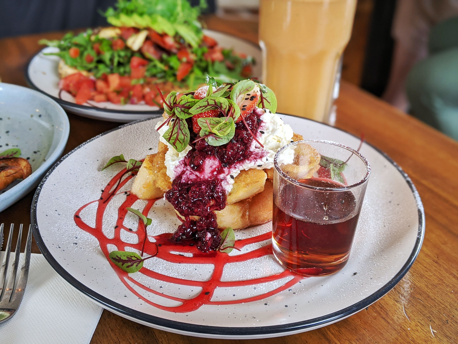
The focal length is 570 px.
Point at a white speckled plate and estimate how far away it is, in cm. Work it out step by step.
Pixel: (210, 277)
Endpoints: (34, 233), (411, 263)
Span in the image = sqrt((411 - 34)**2 + (263 - 233)**2) = 378 px
Actual span ~ 24.3 cm
Distance from the camera = focal length * actual span / span in the image = 570 * 24.3 / 378 = 36.6 cm
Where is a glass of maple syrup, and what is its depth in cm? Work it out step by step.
Pixel: (317, 205)
Endpoints: (307, 275), (325, 141)
Span in the image = sqrt((325 - 307)**2 + (275 - 141)**2) = 135 px
Actual span ~ 8.5 cm
Distance from the camera = focal length * actual span / span in the image = 570 * 8.5 / 135 = 35.9 cm
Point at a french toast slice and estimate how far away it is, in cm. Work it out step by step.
Pixel: (246, 185)
Endpoints: (225, 202), (264, 171)
Span in the image = sqrt((264 - 225)**2 + (202 - 171)**2) = 50 px
Actual span ~ 3.4 cm
Distance from the camera = focal length * actual span / span in the image = 570 * 3.4 / 50 = 38.8 cm
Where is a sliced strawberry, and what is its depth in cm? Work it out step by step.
Pixel: (248, 102)
Endpoints: (236, 121), (258, 87)
Span in the image = sqrt((258 - 236)**2 + (121 - 87)**2) = 40 px
Actual span ~ 2.8 cm
Distance from the camera = focal length * actual span / span in the image = 570 * 2.8 / 40 = 39.9 cm
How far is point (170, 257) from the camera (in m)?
0.38
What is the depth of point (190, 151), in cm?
39.1
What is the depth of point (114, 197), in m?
0.42
